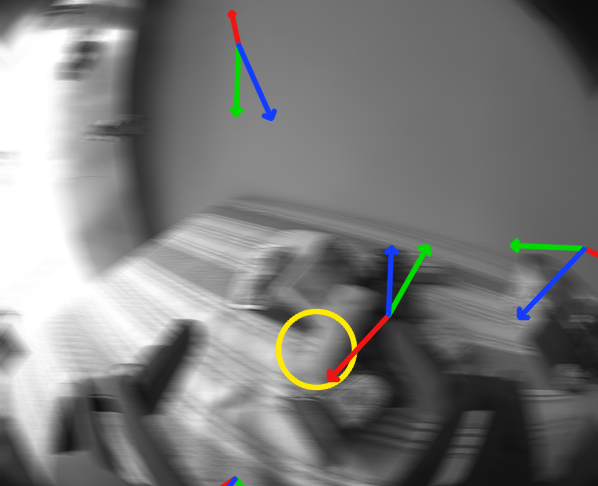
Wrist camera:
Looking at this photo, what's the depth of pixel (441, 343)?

~0.16 metres

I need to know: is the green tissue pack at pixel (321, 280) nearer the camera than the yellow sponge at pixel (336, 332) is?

no

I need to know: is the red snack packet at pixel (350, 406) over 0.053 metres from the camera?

yes

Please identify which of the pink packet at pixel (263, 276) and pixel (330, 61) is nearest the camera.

the pink packet at pixel (263, 276)

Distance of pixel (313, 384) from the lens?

~0.15 metres

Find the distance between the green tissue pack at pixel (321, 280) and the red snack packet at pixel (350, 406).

~0.11 metres

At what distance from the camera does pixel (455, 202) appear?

~0.35 metres

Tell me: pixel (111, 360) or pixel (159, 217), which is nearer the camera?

pixel (111, 360)

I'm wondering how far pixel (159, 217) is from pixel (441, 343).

~0.82 metres

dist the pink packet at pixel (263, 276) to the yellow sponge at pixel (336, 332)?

~0.09 metres

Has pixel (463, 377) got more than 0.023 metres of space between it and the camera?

yes

